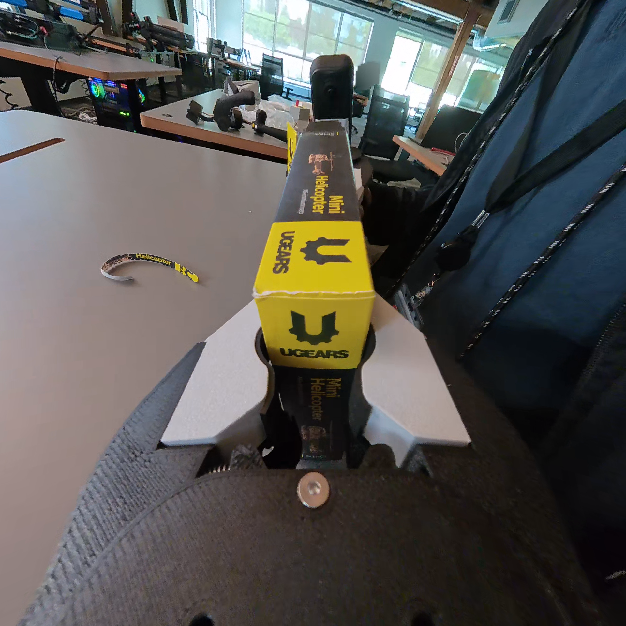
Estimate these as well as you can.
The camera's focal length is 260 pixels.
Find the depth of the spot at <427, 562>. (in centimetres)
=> Roughly 4.2 cm.
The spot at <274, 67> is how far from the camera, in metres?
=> Roughly 4.577 m.
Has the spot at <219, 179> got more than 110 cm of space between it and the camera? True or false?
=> False.
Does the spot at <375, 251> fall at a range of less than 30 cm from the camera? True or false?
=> False.
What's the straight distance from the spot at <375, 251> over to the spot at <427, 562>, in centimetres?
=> Roughly 47.9 cm.
